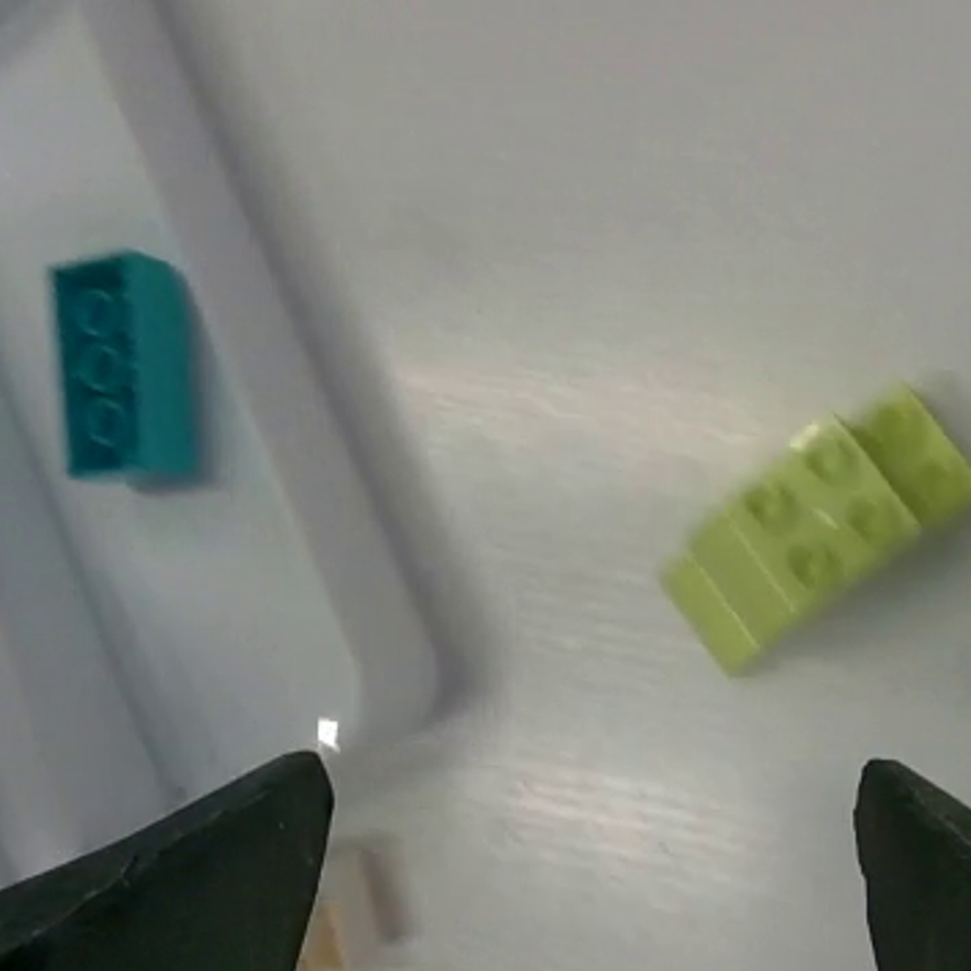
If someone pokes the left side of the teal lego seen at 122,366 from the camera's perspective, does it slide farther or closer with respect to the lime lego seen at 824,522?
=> closer
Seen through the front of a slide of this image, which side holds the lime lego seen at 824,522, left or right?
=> right
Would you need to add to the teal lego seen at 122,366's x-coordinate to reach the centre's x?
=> yes
